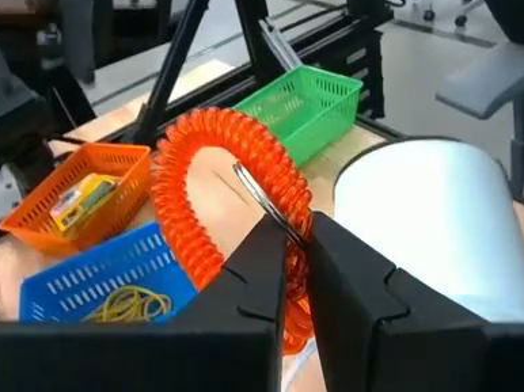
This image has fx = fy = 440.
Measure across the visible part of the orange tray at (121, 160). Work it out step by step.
Real size ≈ 15.9 cm
Edges: (38, 249), (141, 146)
Size in the image = √((141 − 38)² + (249 − 146)²) = 146 px
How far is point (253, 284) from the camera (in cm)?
6.9
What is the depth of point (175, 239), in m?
0.109
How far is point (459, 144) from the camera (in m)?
0.242
